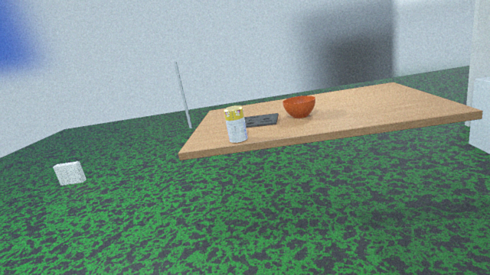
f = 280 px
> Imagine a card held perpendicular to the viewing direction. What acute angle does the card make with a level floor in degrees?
72 degrees
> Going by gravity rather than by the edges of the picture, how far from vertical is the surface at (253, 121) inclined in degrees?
88 degrees
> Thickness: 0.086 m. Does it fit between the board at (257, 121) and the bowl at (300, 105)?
no
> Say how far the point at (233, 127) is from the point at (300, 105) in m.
0.297 m
